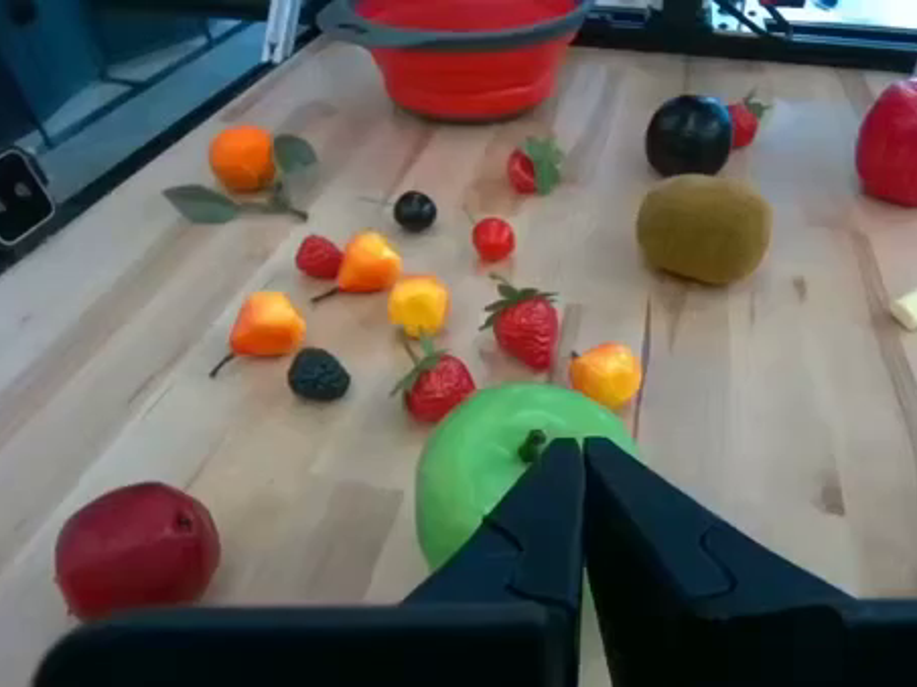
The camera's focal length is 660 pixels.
the kiwi less than 49 cm from the end effector fingertips
Reply YES or NO. YES
gripper has to go left to reach the green apple? Reply YES or NO. YES
how far till the fingertips are even with the green apple
Round it. 9 cm
Would you say the strawberry at (522, 313) is left or right of the gripper? Left
How far ahead of the fingertips is the strawberry at (522, 313), measured along the gripper's pointing direction? Round it. 20 cm
